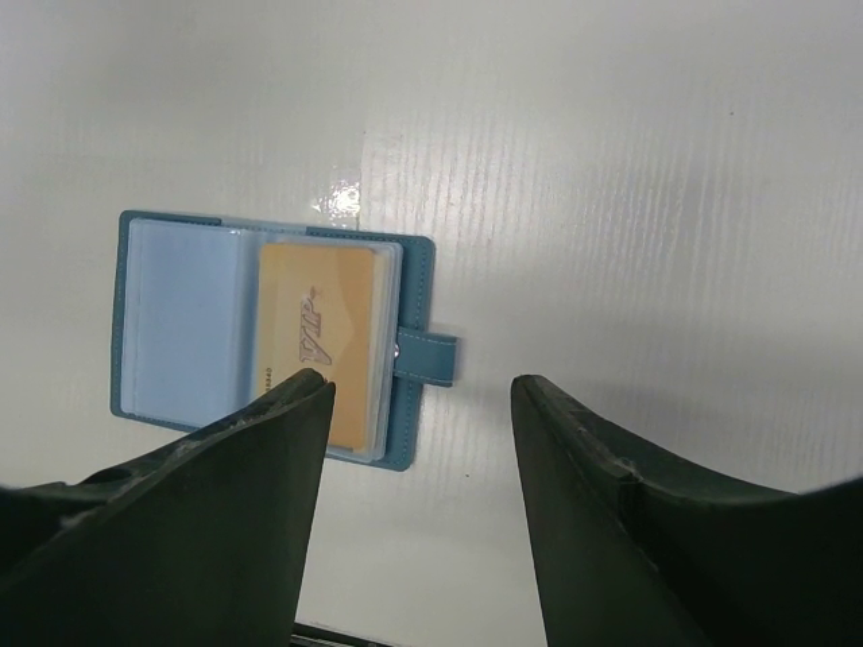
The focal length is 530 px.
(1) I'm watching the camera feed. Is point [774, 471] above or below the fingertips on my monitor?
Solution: Below
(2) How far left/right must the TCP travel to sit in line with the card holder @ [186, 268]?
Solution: 110 millimetres to the left
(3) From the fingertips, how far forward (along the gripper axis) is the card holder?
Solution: 94 millimetres
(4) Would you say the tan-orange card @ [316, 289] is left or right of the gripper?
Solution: Left
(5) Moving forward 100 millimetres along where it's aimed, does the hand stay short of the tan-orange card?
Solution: Nope
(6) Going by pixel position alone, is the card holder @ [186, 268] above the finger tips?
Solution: Yep
